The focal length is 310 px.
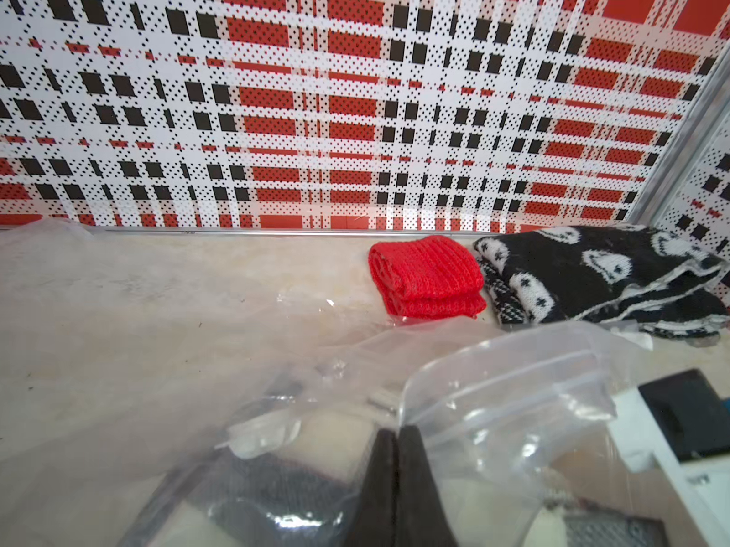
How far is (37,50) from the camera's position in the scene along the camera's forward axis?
1.249ft

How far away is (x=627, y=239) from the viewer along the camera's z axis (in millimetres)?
405

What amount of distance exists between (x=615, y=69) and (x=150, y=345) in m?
0.69

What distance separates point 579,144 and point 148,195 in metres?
0.70

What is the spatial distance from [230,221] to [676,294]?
644 mm

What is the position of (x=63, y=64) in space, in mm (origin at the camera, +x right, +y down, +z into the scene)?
(-346, -227, 391)

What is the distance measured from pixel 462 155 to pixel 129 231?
530 millimetres

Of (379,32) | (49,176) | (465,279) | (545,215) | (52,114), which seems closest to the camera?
(465,279)

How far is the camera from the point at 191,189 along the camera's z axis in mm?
501

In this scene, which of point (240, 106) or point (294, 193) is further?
point (294, 193)

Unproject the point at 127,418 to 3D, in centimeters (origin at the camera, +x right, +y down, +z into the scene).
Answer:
(-19.1, 11.0, 27.2)

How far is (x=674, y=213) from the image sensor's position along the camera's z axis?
0.51 meters

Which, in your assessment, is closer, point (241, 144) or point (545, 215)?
point (241, 144)

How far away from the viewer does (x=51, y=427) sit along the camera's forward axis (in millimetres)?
266

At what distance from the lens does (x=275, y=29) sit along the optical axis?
1.253ft

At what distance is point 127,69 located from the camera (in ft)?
1.31

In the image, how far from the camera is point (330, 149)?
0.48m
